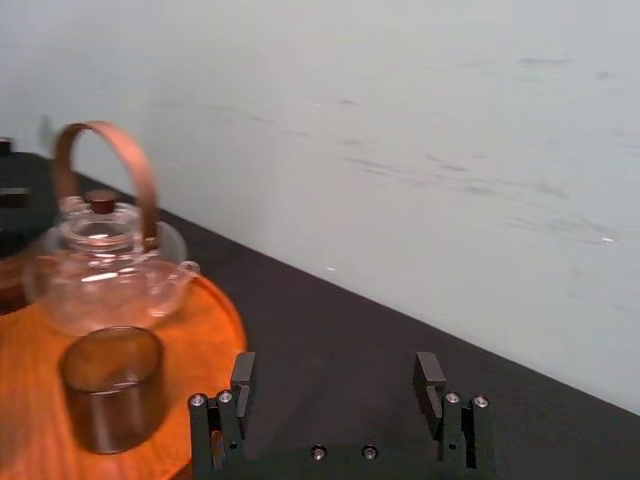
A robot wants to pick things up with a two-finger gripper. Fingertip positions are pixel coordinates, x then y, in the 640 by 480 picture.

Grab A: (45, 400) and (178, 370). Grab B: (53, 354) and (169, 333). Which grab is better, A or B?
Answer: A

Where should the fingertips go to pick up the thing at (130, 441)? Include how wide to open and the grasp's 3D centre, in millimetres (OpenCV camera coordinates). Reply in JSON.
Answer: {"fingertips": [[43, 402], [180, 368]], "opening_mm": 88, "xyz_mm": [-148, 100, 281]}

